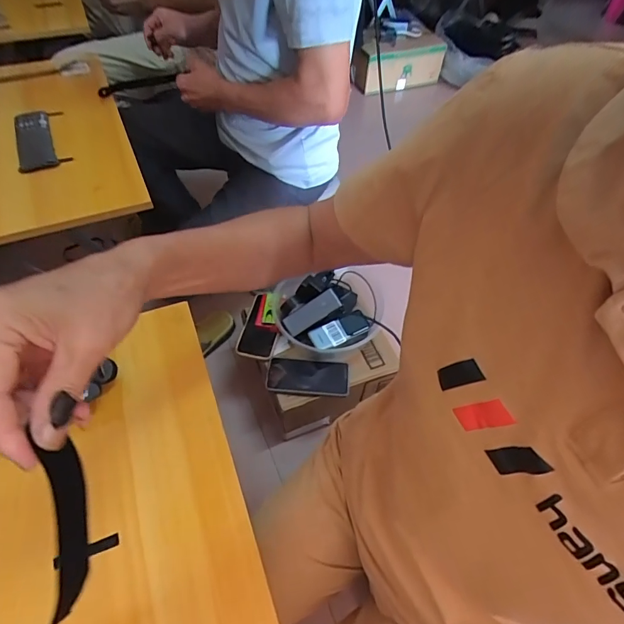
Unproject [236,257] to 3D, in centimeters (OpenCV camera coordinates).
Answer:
(-6.1, -4.4, 33.1)

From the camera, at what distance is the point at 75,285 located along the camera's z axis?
0.213 meters

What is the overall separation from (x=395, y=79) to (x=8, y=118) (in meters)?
1.745

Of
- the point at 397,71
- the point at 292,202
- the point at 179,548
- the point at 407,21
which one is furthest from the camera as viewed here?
the point at 407,21

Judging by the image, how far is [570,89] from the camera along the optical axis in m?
0.197

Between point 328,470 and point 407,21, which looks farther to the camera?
point 407,21

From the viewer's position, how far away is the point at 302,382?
2.757 ft

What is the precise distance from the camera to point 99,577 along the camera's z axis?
0.348m

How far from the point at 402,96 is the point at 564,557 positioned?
7.215 feet

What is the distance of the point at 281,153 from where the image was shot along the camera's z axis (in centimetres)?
83.0

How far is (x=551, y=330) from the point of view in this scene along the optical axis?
0.654ft

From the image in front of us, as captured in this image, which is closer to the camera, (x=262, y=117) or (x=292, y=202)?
(x=262, y=117)

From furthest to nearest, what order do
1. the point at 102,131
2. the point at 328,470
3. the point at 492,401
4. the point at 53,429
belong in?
the point at 102,131 → the point at 328,470 → the point at 492,401 → the point at 53,429

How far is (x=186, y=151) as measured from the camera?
1001mm

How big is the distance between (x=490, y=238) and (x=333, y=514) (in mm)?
346

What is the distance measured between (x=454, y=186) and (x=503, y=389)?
0.398ft

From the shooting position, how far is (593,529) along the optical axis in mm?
200

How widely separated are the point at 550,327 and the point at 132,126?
989mm

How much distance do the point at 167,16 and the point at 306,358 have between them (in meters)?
0.730

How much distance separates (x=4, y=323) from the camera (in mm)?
189

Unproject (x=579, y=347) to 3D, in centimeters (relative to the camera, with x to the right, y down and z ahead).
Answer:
(12.3, 1.6, 18.7)

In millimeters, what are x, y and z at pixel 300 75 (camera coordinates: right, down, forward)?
(-20, -400, 688)
